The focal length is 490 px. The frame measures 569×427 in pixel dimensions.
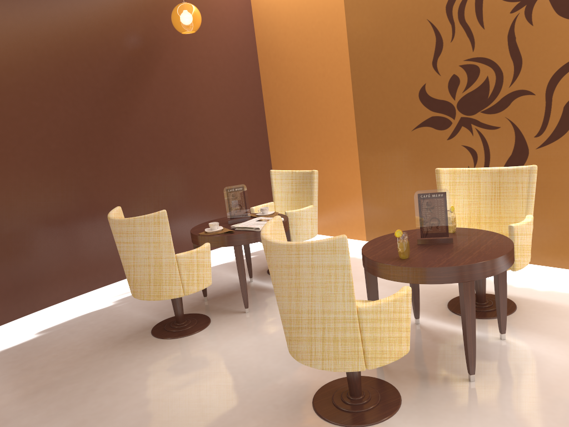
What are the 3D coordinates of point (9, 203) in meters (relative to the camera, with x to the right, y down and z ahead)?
(-2.39, -0.09, 4.28)

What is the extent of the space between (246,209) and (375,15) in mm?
2268

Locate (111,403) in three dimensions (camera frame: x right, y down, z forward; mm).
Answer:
(-1033, 1136, 2941)

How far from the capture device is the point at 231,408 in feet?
8.97

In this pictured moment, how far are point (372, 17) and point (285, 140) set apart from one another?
1.89 m

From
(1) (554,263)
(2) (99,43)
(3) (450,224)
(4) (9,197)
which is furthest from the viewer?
(2) (99,43)

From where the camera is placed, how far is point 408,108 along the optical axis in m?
4.71

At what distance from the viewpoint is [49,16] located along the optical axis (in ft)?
14.8

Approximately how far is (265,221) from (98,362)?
1676 mm

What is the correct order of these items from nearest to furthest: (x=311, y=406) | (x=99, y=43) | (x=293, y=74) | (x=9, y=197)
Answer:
(x=311, y=406) < (x=9, y=197) < (x=99, y=43) < (x=293, y=74)

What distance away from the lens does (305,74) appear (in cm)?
565

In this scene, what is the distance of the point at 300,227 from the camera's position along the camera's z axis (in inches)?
187

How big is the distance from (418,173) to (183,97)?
273 cm

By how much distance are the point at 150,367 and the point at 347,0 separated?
3912mm

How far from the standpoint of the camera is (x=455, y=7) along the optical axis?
415 centimetres

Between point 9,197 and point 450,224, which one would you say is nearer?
point 450,224

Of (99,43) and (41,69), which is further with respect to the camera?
(99,43)

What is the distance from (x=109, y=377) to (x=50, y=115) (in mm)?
2569

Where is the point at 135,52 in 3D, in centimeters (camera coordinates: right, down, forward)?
(-156, -168, 515)

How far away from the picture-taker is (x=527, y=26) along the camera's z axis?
12.3 ft

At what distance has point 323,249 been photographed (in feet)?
6.93

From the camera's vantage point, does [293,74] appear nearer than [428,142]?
No

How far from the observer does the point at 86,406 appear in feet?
9.69
